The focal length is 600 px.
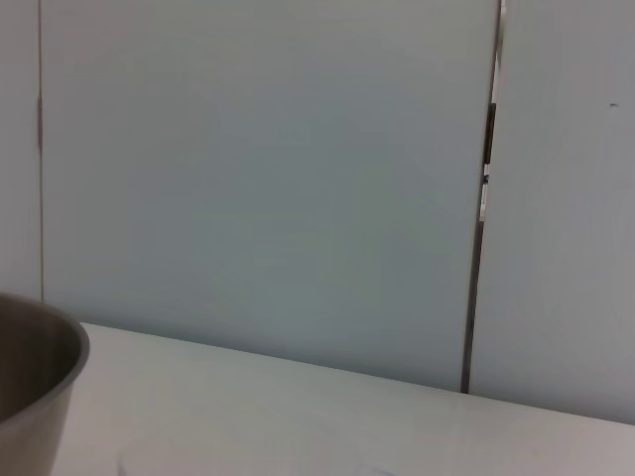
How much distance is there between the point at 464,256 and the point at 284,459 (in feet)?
0.655

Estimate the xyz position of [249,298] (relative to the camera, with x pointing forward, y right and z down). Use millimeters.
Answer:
(518, -64, 52)

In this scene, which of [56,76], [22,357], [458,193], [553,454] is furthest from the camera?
[56,76]

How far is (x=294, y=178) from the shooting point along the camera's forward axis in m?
0.485

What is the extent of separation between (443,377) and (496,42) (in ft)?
0.818

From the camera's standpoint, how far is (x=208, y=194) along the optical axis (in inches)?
20.29

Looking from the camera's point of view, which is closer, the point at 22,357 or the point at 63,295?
the point at 22,357

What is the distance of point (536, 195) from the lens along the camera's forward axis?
0.423 meters

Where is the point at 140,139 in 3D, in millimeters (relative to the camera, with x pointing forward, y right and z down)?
(530, -161, -88)

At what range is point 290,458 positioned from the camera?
0.342 m

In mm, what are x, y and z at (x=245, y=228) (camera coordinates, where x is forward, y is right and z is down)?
(508, -66, -9)

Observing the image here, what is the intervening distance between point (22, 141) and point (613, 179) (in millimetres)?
512

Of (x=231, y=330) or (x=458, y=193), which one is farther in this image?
(x=231, y=330)

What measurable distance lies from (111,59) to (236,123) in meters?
0.132

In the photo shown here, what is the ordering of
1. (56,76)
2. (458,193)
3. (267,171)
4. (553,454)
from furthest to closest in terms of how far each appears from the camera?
(56,76) → (267,171) → (458,193) → (553,454)

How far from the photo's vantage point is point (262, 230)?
1.649 feet

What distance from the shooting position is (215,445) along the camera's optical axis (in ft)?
1.149

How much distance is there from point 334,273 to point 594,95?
0.226 meters

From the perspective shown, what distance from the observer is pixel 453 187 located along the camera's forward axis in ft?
1.451

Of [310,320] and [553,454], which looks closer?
[553,454]

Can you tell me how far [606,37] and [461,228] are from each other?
0.157 m

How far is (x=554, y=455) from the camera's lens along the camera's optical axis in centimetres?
36.6

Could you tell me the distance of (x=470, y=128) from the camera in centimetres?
43.2
